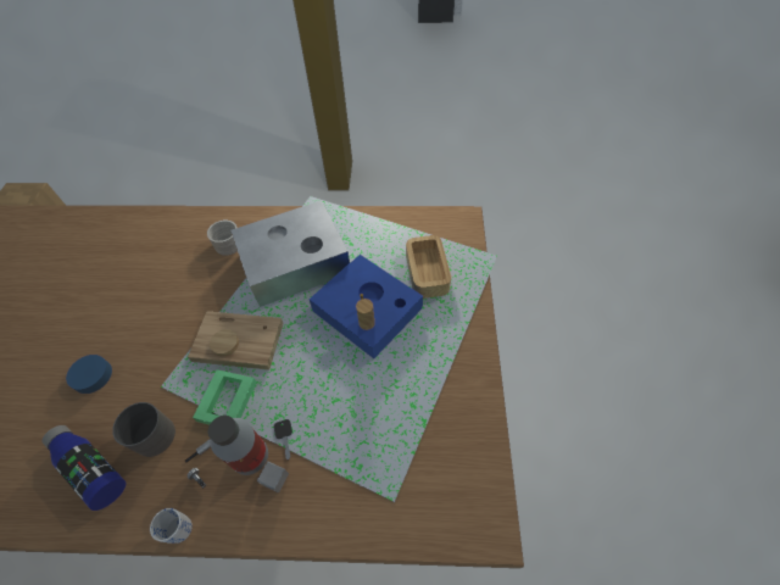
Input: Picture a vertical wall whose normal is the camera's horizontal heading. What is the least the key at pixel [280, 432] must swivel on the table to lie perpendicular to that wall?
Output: 15 deg
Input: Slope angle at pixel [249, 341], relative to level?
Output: 0 deg
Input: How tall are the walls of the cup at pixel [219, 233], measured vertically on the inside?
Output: 3.3 centimeters
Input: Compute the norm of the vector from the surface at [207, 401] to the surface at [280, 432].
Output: 10.9 centimeters
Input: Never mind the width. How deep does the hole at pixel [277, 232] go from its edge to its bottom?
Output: 0.6 centimeters
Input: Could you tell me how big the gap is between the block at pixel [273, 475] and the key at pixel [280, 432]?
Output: 1.4 centimeters
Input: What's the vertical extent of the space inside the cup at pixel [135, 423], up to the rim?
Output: 5.0 centimeters
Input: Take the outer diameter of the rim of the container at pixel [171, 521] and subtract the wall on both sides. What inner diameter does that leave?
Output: 3.0 centimeters
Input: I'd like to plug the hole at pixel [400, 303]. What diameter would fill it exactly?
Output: 1.7 centimeters
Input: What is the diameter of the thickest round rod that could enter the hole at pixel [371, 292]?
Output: 3.8 centimeters
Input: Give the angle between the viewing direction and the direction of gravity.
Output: 35 deg
